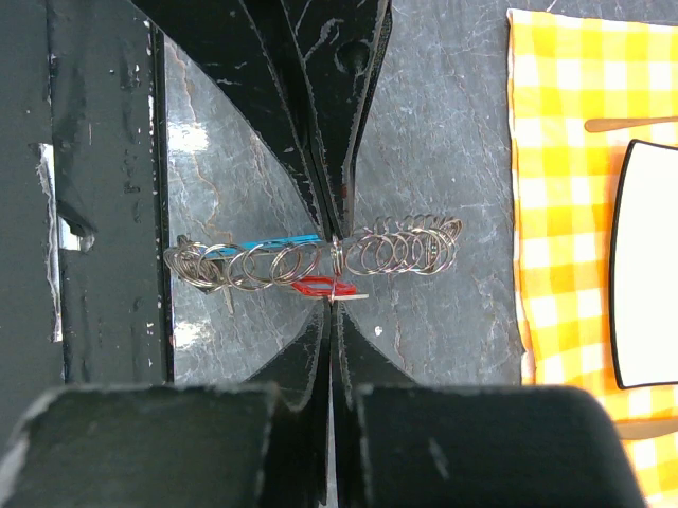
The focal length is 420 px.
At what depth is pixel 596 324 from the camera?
362mm

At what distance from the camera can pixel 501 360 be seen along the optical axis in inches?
13.63

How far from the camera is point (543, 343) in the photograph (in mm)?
341

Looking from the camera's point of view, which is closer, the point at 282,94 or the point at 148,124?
the point at 282,94

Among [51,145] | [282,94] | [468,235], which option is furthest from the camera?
[468,235]

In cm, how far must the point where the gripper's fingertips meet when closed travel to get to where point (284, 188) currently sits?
17.1

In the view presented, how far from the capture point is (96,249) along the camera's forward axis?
0.269 meters

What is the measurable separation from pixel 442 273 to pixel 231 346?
0.171m

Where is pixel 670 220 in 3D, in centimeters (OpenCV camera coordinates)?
(30.0, -3.1, 36.9)

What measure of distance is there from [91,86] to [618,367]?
1.498ft

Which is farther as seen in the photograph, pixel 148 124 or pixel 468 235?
pixel 468 235

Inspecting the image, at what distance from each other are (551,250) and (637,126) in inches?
5.91

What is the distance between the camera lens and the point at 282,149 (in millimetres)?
115

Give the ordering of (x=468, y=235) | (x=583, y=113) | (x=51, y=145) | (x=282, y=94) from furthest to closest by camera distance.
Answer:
(x=583, y=113) > (x=468, y=235) > (x=51, y=145) > (x=282, y=94)

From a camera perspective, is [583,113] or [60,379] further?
[583,113]

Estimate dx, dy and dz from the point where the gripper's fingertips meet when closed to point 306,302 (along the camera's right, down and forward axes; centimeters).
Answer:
(-2.0, 1.4, 15.5)

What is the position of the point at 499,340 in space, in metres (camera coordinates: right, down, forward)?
(0.136, 0.071, 0.345)

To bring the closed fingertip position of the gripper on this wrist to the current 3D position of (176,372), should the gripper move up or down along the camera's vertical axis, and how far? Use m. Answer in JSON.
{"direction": "down", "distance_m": 0.060}

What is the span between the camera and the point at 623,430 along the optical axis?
373 mm

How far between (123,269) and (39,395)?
0.304 ft

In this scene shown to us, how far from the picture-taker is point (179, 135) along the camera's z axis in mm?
283

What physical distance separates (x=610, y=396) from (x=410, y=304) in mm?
215

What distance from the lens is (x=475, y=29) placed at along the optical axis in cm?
33.9

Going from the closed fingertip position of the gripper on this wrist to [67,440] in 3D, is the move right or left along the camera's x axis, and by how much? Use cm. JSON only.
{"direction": "left", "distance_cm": 1.9}

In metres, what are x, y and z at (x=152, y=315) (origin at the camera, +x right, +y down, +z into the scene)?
(-0.125, 0.041, 0.279)

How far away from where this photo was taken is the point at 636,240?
359 millimetres

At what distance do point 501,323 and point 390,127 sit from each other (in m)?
0.185
